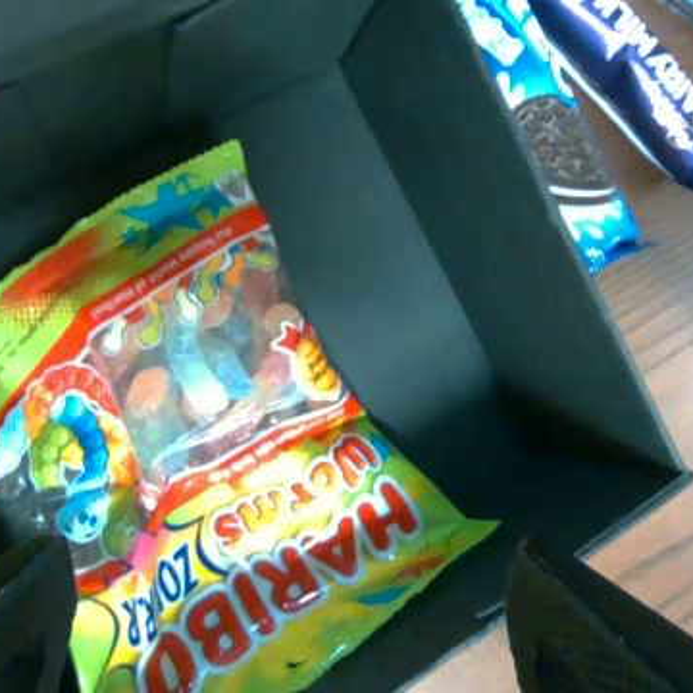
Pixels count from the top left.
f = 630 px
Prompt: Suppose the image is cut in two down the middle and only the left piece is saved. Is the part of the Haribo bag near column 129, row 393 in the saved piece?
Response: Yes.

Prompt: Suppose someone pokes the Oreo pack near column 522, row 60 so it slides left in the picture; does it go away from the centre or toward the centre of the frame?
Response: Toward the centre.

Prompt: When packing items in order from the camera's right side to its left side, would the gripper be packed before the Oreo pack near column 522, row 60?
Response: No.

